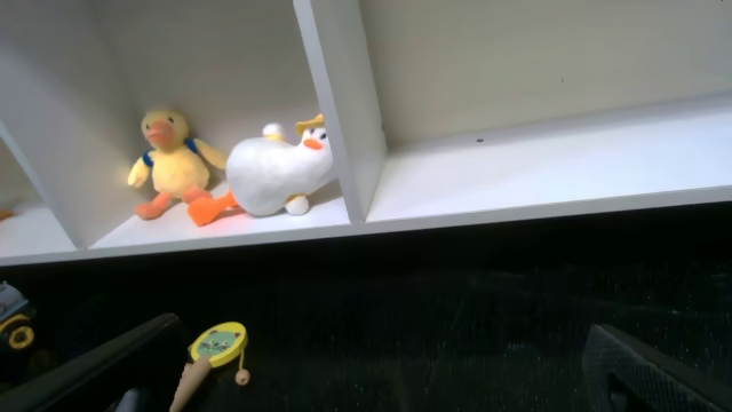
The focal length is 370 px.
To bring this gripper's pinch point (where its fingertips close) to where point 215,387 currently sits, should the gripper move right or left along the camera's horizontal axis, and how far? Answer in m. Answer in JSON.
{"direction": "left", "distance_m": 0.121}

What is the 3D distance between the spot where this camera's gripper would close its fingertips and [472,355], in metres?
0.206

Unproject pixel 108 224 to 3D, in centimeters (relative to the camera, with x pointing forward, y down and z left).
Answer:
(41.2, 1.7, 28.7)

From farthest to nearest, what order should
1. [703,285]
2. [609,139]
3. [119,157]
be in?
1. [119,157]
2. [609,139]
3. [703,285]

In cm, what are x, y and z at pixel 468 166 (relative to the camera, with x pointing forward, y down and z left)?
(37.8, -4.4, -10.3)

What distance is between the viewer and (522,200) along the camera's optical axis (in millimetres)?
301

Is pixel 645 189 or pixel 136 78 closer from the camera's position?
pixel 645 189

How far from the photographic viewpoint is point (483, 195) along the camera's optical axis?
1.057 ft

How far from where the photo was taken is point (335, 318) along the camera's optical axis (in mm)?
333

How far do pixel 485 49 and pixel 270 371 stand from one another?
0.394m

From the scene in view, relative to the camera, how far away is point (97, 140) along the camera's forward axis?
0.412m

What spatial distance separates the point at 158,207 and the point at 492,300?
0.368 metres

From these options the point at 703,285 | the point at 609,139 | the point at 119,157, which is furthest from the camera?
the point at 119,157

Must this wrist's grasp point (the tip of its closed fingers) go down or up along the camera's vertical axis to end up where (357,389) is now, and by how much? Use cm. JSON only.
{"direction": "down", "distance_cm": 10.1}

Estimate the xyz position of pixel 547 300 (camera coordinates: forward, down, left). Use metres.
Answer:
(0.298, 0.073, -0.145)

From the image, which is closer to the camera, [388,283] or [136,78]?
[388,283]

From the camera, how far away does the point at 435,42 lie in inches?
16.55

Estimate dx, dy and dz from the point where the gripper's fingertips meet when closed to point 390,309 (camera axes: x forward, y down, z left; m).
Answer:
(0.230, 0.058, -0.021)

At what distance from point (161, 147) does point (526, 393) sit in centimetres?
42.4

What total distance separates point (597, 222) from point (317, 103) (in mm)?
327

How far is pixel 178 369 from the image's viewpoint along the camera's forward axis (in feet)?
0.296

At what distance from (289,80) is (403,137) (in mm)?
155

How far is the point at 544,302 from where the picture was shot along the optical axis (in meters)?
0.297

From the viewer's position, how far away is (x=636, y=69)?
16.35 inches

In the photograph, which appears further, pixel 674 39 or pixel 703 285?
pixel 674 39

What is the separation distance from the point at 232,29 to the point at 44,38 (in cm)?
18.0

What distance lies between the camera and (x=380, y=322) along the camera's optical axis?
1.044 feet
